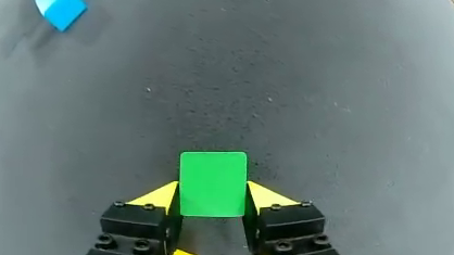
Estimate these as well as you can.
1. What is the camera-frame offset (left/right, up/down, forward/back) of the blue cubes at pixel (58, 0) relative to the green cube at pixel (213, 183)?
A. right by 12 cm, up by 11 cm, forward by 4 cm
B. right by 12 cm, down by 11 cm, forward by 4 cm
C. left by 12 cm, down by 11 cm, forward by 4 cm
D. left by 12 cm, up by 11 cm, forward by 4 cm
D
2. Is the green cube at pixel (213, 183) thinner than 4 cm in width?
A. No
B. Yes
B
